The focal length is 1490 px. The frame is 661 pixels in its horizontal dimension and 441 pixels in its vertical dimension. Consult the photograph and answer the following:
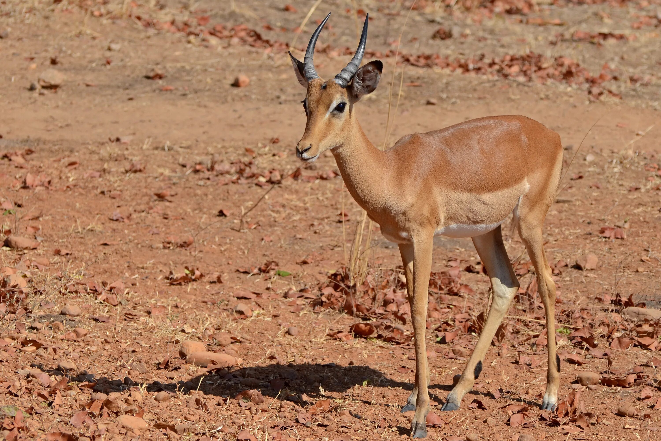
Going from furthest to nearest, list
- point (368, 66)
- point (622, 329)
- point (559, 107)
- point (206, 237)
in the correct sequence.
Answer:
1. point (559, 107)
2. point (206, 237)
3. point (622, 329)
4. point (368, 66)

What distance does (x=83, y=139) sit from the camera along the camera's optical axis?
20.0 m

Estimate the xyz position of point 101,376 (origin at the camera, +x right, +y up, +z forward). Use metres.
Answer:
(-1.49, -1.01, 9.73)

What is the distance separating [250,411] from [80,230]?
5.99 metres

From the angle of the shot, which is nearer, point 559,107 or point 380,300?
point 380,300

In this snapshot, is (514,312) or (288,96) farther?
(288,96)

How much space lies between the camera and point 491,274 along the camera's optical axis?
10.7 meters

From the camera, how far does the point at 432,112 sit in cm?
2158

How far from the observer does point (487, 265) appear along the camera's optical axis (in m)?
10.8

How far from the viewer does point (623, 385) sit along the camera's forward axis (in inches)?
407

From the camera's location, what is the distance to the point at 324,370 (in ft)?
35.3

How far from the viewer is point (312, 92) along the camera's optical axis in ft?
29.5

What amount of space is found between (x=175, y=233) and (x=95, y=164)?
11.5 feet

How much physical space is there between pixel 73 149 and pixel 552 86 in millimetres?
8267

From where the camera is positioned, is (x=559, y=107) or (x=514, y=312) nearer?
(x=514, y=312)

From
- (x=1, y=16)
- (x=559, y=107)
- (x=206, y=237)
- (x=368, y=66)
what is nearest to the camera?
(x=368, y=66)

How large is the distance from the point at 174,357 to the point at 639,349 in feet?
11.7

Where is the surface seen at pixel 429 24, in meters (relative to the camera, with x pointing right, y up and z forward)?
(2.02, 4.00, 30.48)

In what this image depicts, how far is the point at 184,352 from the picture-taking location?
10.7 metres

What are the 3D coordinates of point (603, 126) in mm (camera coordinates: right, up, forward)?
(3864, 1332, 21141)

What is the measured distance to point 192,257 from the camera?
14.2 meters

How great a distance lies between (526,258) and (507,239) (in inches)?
37.0

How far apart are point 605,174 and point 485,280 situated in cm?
516
